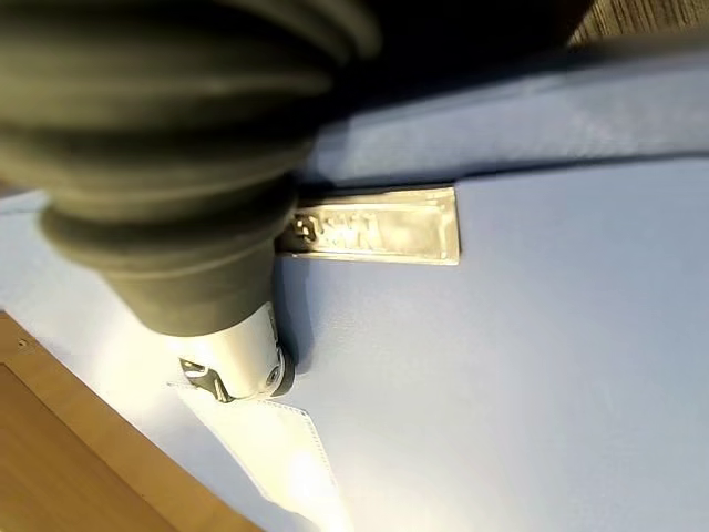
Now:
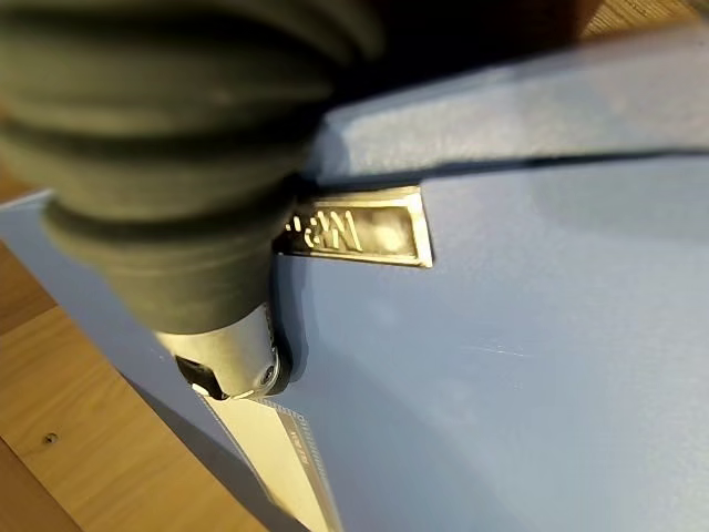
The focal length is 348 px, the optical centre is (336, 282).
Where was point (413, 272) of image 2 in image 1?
moved
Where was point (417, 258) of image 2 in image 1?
moved
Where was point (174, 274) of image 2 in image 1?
on the gripper
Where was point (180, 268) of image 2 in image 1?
on the gripper
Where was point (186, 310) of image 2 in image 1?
on the gripper
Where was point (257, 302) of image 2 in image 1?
on the gripper
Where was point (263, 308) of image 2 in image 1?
on the gripper
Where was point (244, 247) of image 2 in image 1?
on the gripper
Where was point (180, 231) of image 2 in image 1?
on the gripper
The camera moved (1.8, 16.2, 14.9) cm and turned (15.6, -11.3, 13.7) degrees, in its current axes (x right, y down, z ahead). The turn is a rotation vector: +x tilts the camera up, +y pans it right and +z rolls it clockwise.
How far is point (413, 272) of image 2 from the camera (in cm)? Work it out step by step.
Same point in image 1: it moved, so can't triangulate
Depth by eye ≈ 7.4 cm
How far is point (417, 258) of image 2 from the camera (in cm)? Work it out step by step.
Same point in image 1: it moved, so can't triangulate
Depth by eye ≈ 7.3 cm
